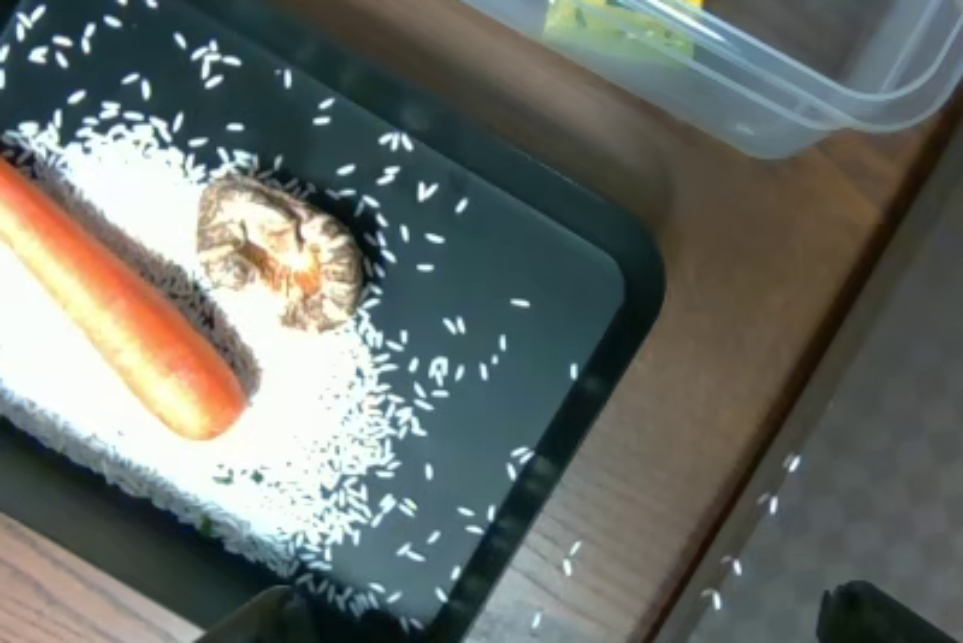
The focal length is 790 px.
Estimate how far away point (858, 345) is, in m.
0.291
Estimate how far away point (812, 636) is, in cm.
29.3
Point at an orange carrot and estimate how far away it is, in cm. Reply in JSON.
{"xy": [169, 364], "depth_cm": 26.2}
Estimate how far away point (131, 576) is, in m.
0.273
